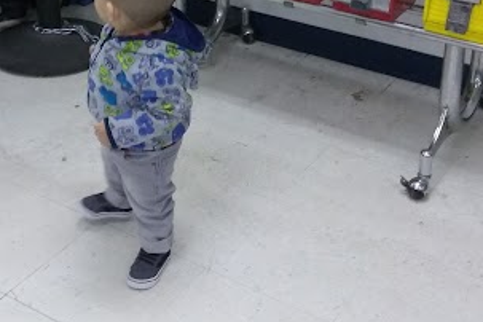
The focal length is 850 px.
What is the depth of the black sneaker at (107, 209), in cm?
228.5
